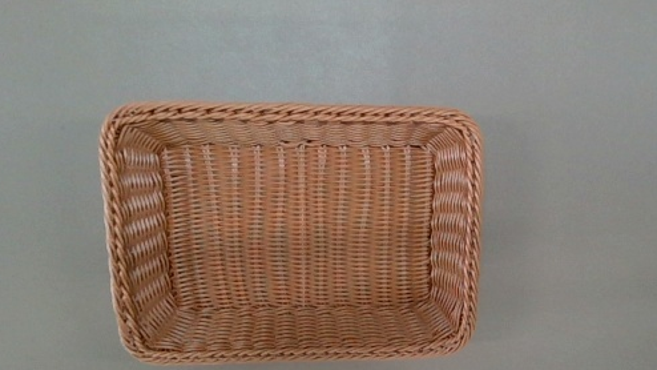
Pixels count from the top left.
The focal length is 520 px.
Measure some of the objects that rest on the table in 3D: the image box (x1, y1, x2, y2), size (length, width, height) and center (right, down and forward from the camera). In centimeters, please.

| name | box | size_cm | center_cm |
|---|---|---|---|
| brown wicker basket | [100, 102, 481, 363] | [33.8, 24.1, 6.0] | [-2.7, 4.7, 51.0] |

